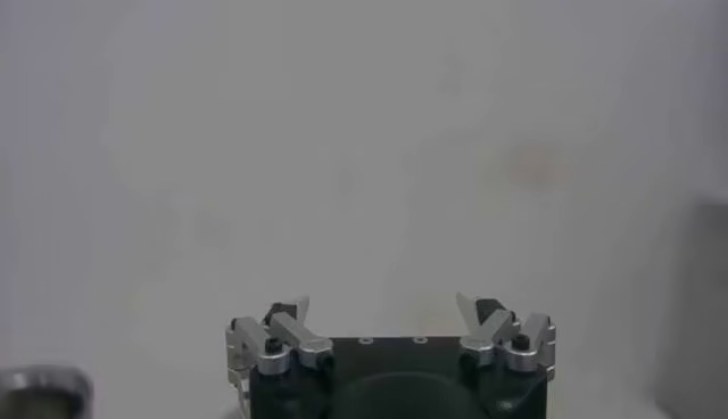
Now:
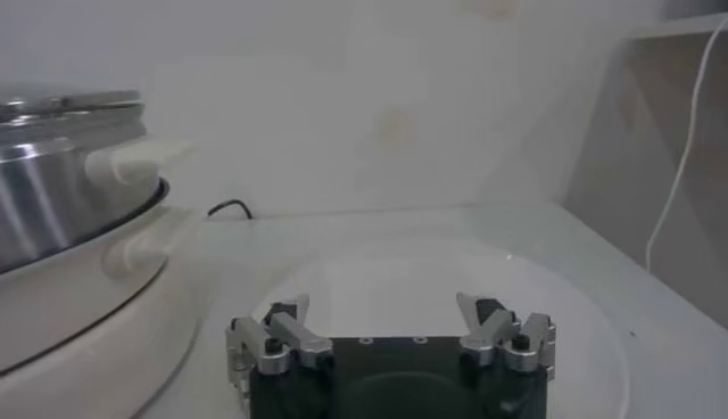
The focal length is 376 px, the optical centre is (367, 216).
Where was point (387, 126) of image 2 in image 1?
[416, 312]
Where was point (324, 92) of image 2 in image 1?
[341, 278]
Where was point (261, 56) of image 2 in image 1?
[269, 243]
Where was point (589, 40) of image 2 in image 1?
[651, 201]
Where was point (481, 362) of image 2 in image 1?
on the gripper
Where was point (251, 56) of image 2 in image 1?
[260, 244]
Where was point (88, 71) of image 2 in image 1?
[94, 266]
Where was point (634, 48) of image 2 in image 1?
[711, 206]
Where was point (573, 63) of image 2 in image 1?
[636, 227]
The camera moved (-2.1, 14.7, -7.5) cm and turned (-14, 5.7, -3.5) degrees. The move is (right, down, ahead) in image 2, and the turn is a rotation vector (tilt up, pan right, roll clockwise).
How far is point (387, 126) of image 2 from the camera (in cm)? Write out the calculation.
In image 1: (416, 312)
Lens distortion: small
Corrected for the turn = (416, 312) rotated by (14, -5.7, 3.5) degrees = (374, 219)
Shift in y = 219 - 126 = 93 px
Pixels from centre = 219 - 216 = 3 px
Depth = (focal length * move down - pixels from centre * move ahead) / shift = (376 * 14.7 - 3 * (-7.5)) / 93 = (5527.2 - (-22.5)) / 93 = 5549.7 / 93 = 59.7 cm
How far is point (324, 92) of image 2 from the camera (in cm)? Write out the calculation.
In image 1: (341, 278)
Lens distortion: small
Corrected for the turn = (341, 278) rotated by (14, -5.7, 3.5) degrees = (302, 183)
Shift in y = 183 - 92 = 91 px
Pixels from centre = 183 - 216 = -33 px
Depth = (focal length * move down - pixels from centre * move ahead) / shift = (376 * 14.7 - (-33) * (-7.5)) / 91 = (5527.2 - 247.5) / 91 = 5279.7 / 91 = 58.0 cm
